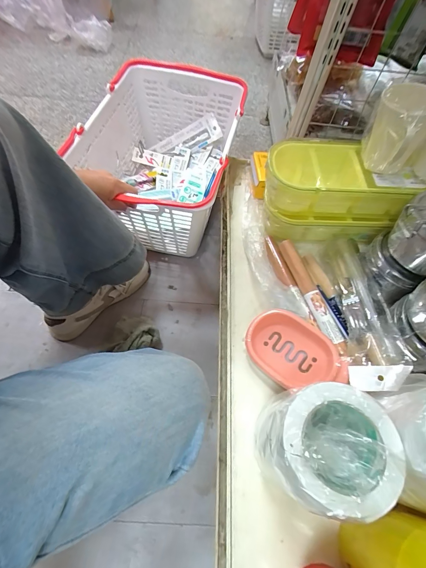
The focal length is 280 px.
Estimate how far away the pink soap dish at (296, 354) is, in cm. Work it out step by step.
Opposite edges: (269, 311), (347, 383)
True span ≈ 16.8 cm
Span in the image = √((347 - 269)² + (383 - 311)²) = 106 px
Depth = focal length × true span / span in the image = 280 × 16.8 / 106 = 44.4 cm
